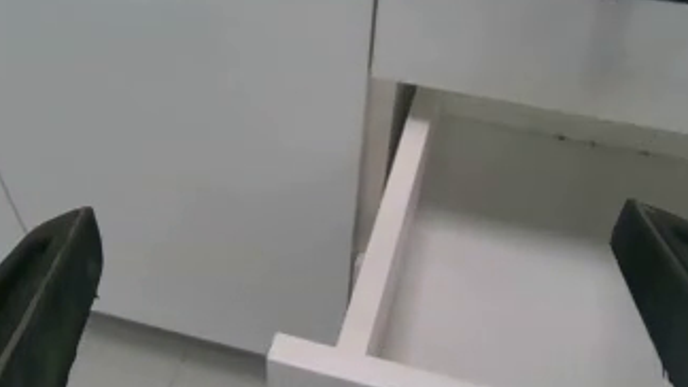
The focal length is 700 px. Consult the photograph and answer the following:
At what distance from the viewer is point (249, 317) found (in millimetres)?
752

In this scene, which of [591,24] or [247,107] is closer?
[591,24]

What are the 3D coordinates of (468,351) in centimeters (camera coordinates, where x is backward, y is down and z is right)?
(-54.4, 12.6, 9.7)

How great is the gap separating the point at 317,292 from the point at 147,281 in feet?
0.659

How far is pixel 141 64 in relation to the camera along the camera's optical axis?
540 mm

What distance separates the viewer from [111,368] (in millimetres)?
868

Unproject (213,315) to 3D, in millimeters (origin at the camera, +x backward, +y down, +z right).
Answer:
(-765, 138, -150)

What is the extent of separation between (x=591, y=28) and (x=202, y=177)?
34.0 cm

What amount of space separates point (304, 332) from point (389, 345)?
218 mm

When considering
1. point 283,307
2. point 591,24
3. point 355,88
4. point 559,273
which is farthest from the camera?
point 283,307

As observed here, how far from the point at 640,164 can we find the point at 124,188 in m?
0.505

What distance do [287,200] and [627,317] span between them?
0.303m

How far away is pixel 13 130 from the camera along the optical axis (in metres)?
0.630

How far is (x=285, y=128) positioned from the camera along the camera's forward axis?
55.3 cm

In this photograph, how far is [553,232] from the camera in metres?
0.636

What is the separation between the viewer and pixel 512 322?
1.860 feet

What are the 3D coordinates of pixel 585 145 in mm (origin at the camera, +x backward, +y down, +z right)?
(-718, -47, 241)

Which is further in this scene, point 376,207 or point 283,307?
point 283,307

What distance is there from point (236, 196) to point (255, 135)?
79mm

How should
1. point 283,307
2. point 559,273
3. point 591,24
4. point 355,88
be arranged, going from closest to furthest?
point 591,24, point 355,88, point 559,273, point 283,307

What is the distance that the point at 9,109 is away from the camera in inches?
24.17

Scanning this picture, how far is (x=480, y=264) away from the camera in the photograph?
605 mm

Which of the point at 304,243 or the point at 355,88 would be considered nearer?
the point at 355,88
